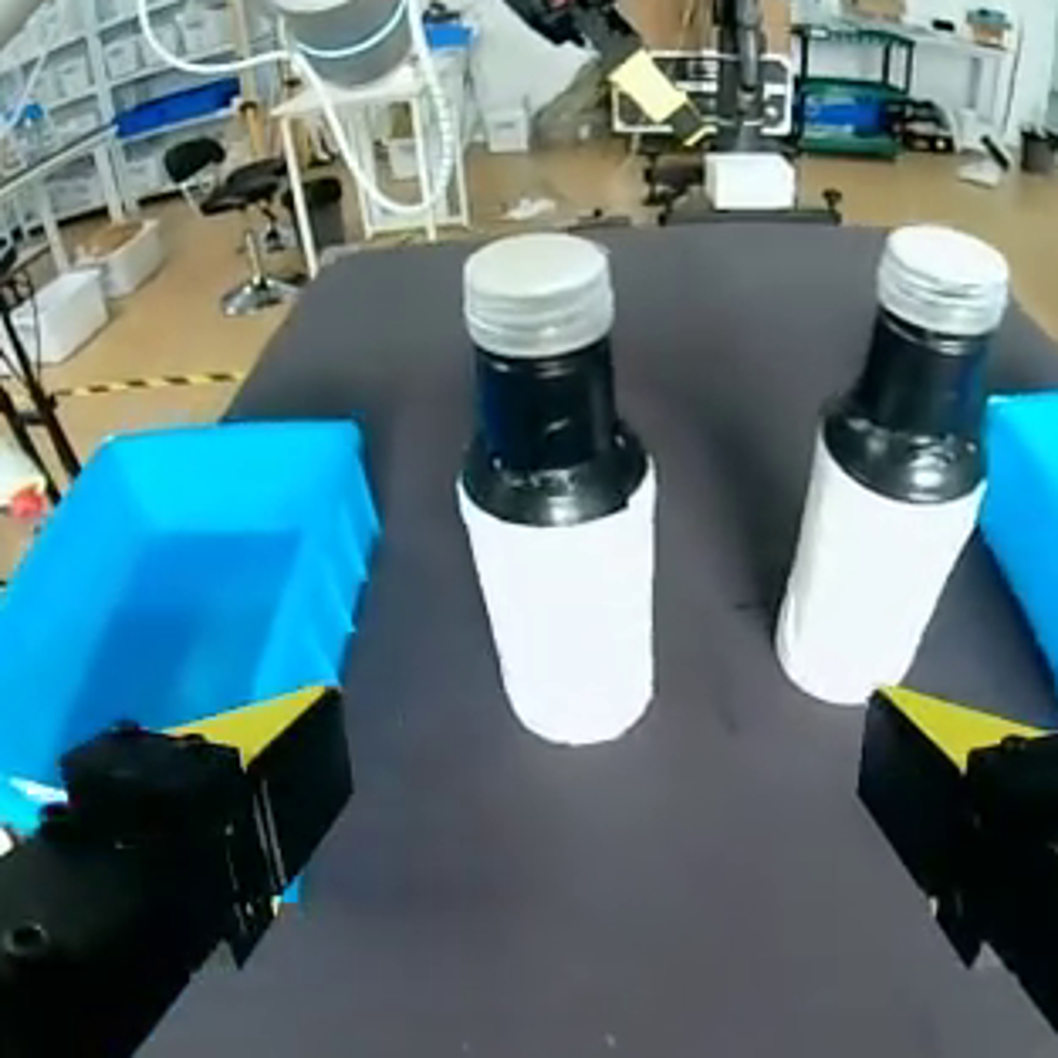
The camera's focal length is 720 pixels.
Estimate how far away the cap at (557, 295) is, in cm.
18.2
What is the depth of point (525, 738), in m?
0.282
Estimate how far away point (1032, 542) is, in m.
0.318
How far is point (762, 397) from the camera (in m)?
0.480
